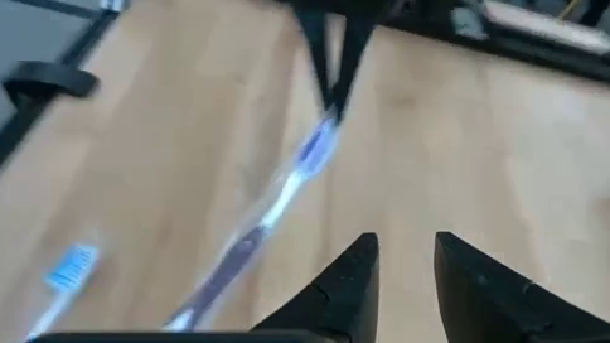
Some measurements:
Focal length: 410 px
If a perception system reported the toothbrush near (67, 278)'s side relative to the gripper in the camera view with left and right swapped by a bug, which side would it report, right or left? Answer: Right.
Would a gripper entering from the left border of the photo reach the toothbrush near (67, 278) sooner than one entering from the right border? Answer: Yes.
